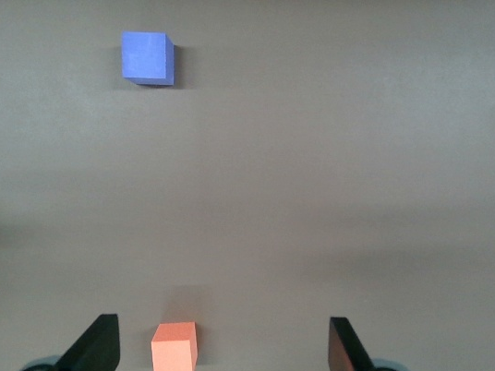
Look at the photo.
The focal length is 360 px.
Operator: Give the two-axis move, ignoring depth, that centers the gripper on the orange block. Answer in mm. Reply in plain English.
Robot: It needs 103 millimetres to the left and 213 millimetres down.
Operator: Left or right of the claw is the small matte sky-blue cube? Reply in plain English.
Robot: I'd say left.
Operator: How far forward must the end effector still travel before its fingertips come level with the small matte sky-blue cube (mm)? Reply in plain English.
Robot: Roughly 345 millimetres.
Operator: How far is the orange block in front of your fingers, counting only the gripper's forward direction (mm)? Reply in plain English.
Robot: Around 373 millimetres to go.
